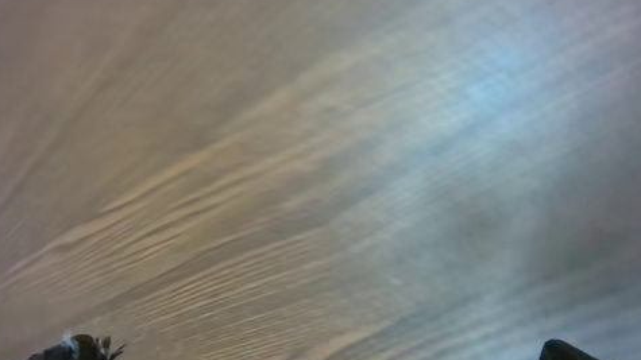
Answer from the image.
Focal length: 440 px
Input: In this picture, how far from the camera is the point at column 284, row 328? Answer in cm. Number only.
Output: 30.5
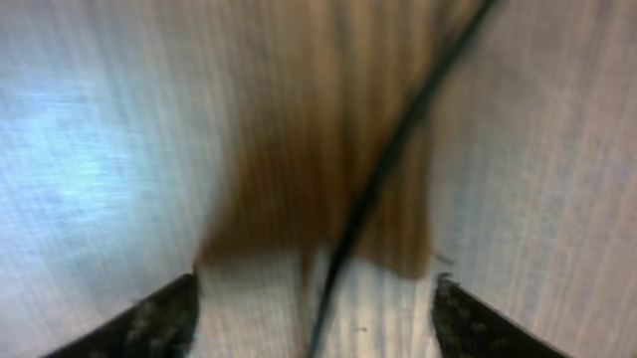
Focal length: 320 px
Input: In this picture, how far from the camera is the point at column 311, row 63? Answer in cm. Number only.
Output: 7.6
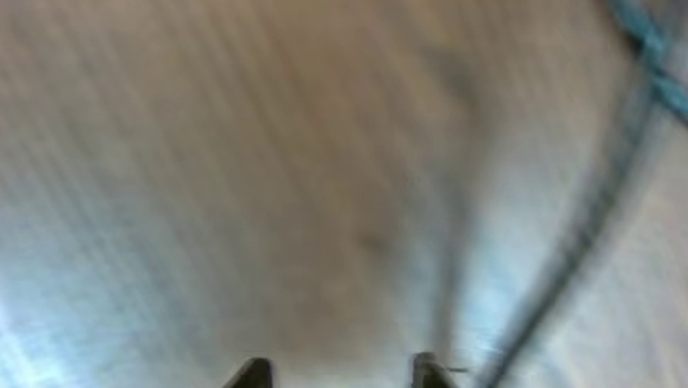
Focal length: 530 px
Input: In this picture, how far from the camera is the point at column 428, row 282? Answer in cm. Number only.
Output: 13.4
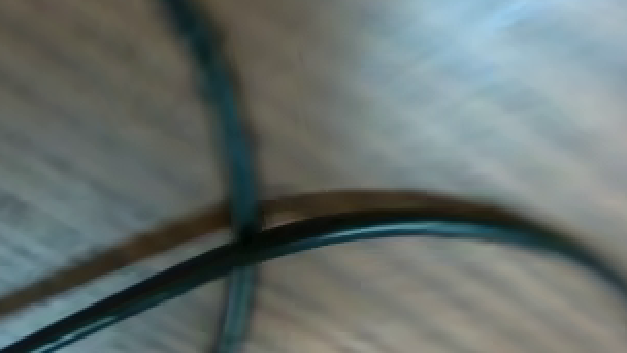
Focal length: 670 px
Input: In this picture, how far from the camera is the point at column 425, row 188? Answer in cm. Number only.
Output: 12.1
